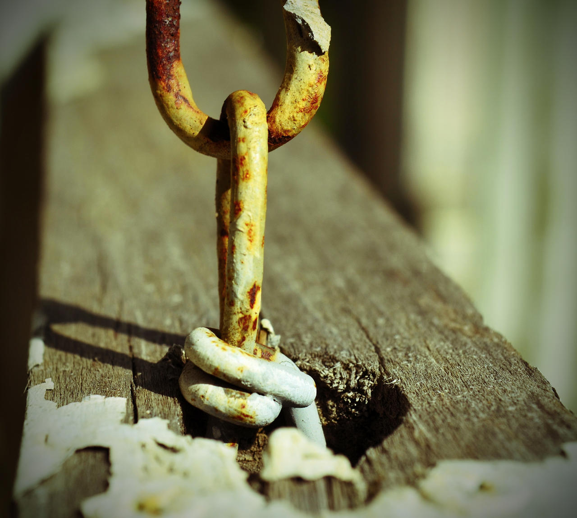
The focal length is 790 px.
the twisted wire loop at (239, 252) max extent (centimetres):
4
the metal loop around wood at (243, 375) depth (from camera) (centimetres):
10
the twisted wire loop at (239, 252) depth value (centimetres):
10
